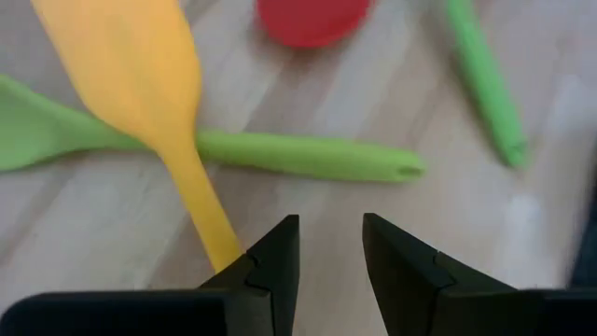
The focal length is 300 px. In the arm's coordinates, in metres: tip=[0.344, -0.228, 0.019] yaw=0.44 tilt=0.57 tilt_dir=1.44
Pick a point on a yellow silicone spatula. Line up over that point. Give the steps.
Yellow silicone spatula: pixel (121, 38)
Where the gripper would land: (310, 222)
Gap right in the picture ≈ -0.073 m
Gap up in the picture ≈ 0.065 m
Picture right, in the arm's axes = (cos(yaw), sin(yaw)) = (cos(0.44), sin(0.44)) = (0.905, 0.426)
Picture up, in the arm's axes = (-sin(yaw), cos(yaw)) = (-0.426, 0.905)
Move = gap right × picture right + gap up × picture up = -0.073 × (0.905, 0.426) + 0.065 × (-0.426, 0.905) = (-0.094, 0.028) m
Target = tip + move = (0.344, -0.228) + (-0.094, 0.028) = (0.250, -0.200) m
Length of the move = √((-0.094)² + 0.028²) = 0.098 m
Lined up to begin with (within 0.02 m)? 0.098 ≥ 0.02, so no
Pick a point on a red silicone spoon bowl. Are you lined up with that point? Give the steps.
Red silicone spoon bowl: pixel (308, 23)
Where the gripper would land: (310, 222)
Gap right in the picture ≈ -0.004 m
Gap up in the picture ≈ 0.083 m
Picture right, in the arm's axes = (cos(yaw), sin(yaw)) = (cos(0.44), sin(0.44)) = (0.905, 0.426)
Picture up, in the arm's axes = (-sin(yaw), cos(yaw)) = (-0.426, 0.905)
Move = gap right × picture right + gap up × picture up = -0.004 × (0.905, 0.426) + 0.083 × (-0.426, 0.905) = (-0.039, 0.073) m
Target = tip + move = (0.344, -0.228) + (-0.039, 0.073) = (0.305, -0.155) m
Length of the move = √((-0.039)² + 0.073²) = 0.083 m
Lined up (within 0.02 m)? 0.083 ≥ 0.02, so no
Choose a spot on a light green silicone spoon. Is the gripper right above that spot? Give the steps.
Light green silicone spoon: pixel (47, 130)
Where the gripper would land: (310, 222)
Gap right in the picture ≈ -0.096 m
Gap up in the picture ≈ 0.033 m
Picture right, in the arm's axes = (cos(yaw), sin(yaw)) = (cos(0.44), sin(0.44)) = (0.905, 0.426)
Picture up, in the arm's axes = (-sin(yaw), cos(yaw)) = (-0.426, 0.905)
Move = gap right × picture right + gap up × picture up = -0.096 × (0.905, 0.426) + 0.033 × (-0.426, 0.905) = (-0.101, -0.011) m
Target = tip + move = (0.344, -0.228) + (-0.101, -0.011) = (0.243, -0.239) m
Length of the move = √((-0.101)² + (-0.011)²) = 0.102 m
Lined up (within 0.02 m)? 0.102 ≥ 0.02, so no
